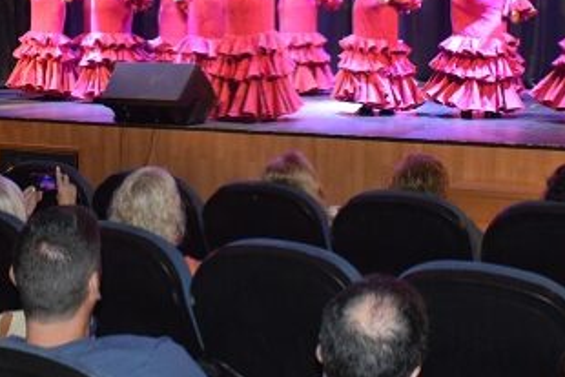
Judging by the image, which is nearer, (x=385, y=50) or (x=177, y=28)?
(x=385, y=50)

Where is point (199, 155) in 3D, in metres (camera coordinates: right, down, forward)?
(-0.52, -0.21, 6.51)

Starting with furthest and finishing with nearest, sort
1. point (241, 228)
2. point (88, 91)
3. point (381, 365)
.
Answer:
1. point (88, 91)
2. point (241, 228)
3. point (381, 365)

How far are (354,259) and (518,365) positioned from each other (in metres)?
1.15

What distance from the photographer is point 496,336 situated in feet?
7.51

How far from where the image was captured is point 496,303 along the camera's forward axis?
2.25m

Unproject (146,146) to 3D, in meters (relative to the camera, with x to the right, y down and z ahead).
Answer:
(-0.87, -0.27, 6.63)

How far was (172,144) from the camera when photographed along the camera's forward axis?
21.6ft

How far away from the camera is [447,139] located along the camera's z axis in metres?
5.75

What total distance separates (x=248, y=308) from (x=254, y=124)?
13.5 ft

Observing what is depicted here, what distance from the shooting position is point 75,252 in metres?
2.17

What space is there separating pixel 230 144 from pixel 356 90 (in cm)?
174

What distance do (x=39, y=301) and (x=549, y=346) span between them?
1.07 metres

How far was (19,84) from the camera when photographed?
939cm

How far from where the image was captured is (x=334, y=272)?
2.41 metres

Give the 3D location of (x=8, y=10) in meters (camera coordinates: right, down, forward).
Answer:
(-2.86, -1.86, 10.61)

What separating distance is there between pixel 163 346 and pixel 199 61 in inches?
248

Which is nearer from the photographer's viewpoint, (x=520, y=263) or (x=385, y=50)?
(x=520, y=263)

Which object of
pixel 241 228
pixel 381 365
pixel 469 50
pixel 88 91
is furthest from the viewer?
pixel 88 91

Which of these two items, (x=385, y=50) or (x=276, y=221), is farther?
(x=385, y=50)

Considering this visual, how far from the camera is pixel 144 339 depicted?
2027mm

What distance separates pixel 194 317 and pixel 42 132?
463 centimetres

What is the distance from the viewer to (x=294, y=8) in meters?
9.50
